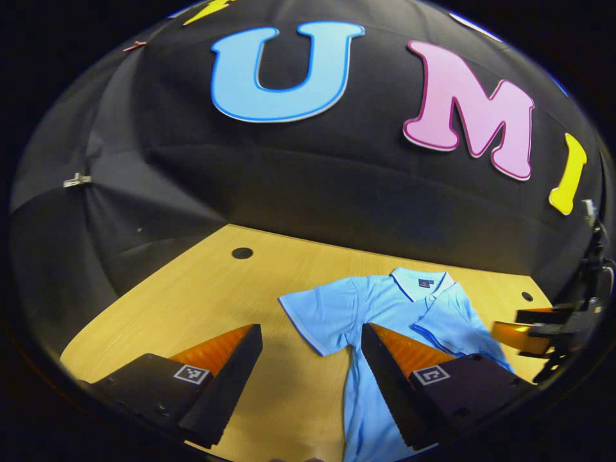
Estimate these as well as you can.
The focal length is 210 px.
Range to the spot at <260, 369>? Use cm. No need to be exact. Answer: ~21 centimetres
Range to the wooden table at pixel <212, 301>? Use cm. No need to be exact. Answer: ~33 centimetres
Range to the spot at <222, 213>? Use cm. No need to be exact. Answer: ~57 centimetres
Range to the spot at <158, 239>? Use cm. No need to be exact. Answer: ~53 centimetres
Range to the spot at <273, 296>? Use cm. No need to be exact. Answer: ~36 centimetres
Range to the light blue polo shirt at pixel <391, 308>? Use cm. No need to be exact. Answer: ~34 centimetres
